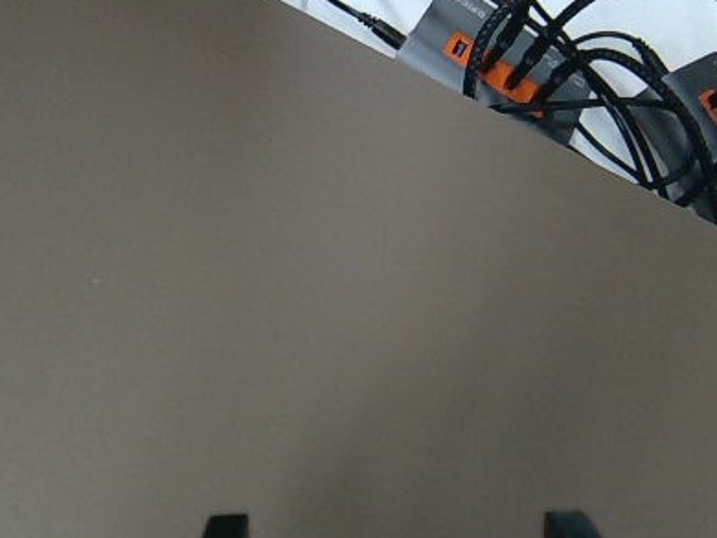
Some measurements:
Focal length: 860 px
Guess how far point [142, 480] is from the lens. 11.1 inches
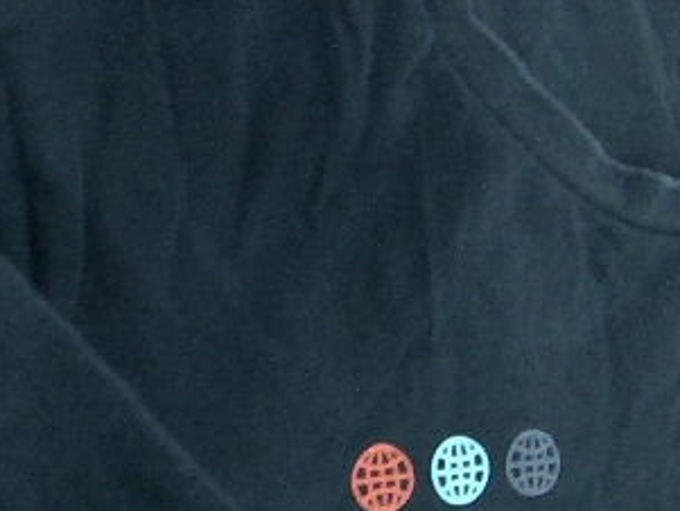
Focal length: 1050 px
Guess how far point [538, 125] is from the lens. 12.4 inches
